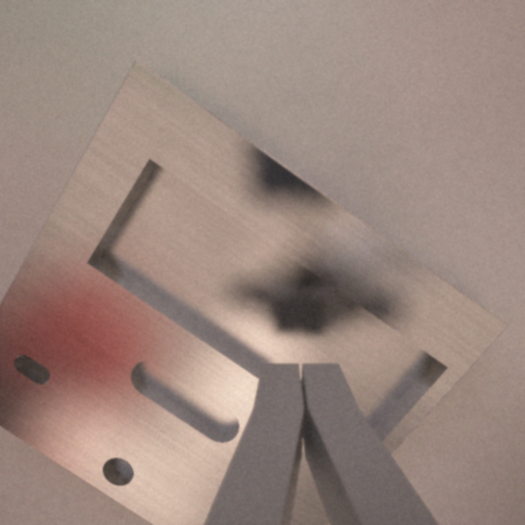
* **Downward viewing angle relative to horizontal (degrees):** 78 degrees
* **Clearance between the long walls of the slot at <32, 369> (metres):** 0.007 meters
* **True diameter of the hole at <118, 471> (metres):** 0.011 meters
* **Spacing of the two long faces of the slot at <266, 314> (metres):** 0.038 meters
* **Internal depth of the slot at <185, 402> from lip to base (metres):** 0.006 meters
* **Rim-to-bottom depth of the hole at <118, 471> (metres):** 0.006 meters
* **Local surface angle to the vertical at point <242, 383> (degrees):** 90 degrees
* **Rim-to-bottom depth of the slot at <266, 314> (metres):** 0.010 meters
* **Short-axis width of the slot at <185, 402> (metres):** 0.013 meters
